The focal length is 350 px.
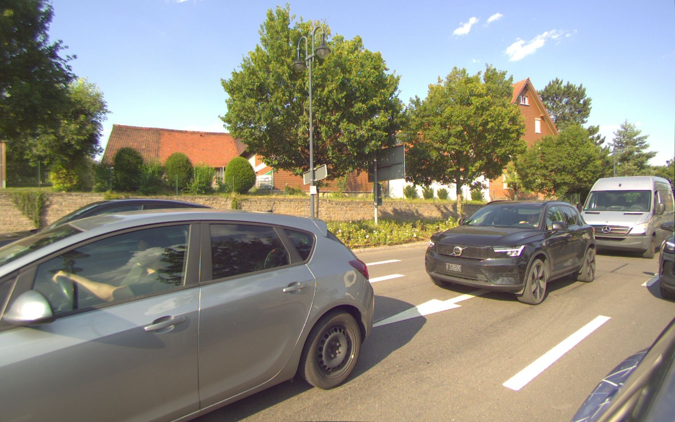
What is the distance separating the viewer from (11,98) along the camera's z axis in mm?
7090

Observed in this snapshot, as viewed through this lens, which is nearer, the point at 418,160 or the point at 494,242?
the point at 494,242

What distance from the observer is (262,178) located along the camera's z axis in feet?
86.3

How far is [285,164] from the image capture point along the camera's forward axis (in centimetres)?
1470

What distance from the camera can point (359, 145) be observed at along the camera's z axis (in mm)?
12966

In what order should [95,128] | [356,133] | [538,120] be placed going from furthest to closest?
[538,120] > [95,128] > [356,133]

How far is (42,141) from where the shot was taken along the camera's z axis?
16706 millimetres

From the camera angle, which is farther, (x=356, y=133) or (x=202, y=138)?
(x=202, y=138)

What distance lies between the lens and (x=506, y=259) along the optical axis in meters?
5.24

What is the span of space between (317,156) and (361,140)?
2427 millimetres

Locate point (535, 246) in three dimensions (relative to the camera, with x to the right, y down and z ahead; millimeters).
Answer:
(3104, 578, 5337)

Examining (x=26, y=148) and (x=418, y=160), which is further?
(x=26, y=148)

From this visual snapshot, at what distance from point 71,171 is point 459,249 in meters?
22.0

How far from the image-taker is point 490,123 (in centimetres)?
1687

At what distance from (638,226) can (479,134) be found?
36.2 ft

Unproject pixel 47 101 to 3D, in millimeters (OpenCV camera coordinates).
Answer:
(-6093, -2157, 7442)

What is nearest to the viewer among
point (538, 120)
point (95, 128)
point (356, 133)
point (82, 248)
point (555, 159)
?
point (82, 248)

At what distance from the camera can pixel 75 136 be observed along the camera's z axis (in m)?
16.9

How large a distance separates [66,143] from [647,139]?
5709 cm

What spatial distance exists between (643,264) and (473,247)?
6.84 meters

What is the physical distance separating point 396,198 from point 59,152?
22.8 m

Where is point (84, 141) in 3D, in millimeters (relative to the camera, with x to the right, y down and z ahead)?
(-14171, -3621, 19940)

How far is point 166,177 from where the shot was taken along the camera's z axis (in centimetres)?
2173
